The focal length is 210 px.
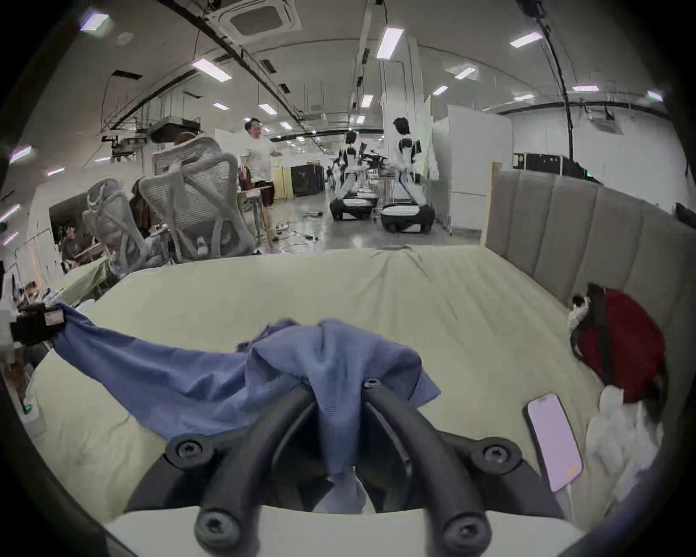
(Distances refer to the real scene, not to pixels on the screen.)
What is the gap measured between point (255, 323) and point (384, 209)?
8.105 ft

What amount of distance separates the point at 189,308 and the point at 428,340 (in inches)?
24.12

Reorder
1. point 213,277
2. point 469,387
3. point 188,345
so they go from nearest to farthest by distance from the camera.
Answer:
1. point 469,387
2. point 188,345
3. point 213,277

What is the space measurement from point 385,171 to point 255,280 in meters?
2.92

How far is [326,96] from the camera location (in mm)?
5194

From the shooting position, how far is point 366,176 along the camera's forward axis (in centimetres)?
336.3

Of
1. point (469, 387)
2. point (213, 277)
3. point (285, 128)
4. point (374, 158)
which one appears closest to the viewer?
point (469, 387)

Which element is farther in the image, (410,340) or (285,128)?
(285,128)

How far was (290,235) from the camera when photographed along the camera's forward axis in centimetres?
280.1

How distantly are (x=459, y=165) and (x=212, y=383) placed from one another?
2.96 m

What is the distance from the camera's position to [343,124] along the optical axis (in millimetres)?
5754

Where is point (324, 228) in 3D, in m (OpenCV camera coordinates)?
(-0.353, -0.750, 2.988)

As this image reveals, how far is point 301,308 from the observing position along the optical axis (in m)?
0.47

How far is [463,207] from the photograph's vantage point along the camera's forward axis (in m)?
2.39

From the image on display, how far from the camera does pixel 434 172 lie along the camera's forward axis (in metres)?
2.66

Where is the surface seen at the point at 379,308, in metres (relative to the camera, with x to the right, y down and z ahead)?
(0.070, 0.065, 0.452)

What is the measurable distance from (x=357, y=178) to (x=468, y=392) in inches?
138.66

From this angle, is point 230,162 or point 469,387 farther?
point 230,162

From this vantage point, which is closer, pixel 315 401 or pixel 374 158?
pixel 315 401

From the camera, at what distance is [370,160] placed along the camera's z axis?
8.277ft

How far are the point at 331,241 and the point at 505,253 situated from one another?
6.484 ft

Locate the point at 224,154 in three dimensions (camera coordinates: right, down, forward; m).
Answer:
(-0.516, -0.519, 0.657)

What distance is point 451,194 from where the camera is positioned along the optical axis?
2.35 meters
